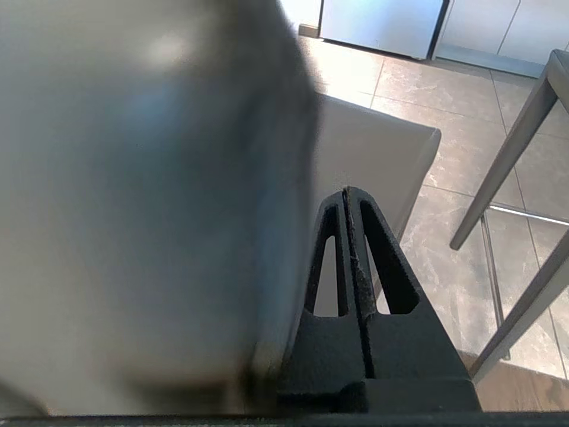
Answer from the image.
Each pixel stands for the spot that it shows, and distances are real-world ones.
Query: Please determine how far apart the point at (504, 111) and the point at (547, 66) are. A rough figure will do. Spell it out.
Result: Four feet.
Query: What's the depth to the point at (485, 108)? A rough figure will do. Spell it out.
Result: Six feet.
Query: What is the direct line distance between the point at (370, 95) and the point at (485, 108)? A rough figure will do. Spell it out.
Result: Two feet.
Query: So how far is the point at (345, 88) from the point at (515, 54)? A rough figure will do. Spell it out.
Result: Three feet.
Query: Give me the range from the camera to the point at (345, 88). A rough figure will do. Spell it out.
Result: Six feet.
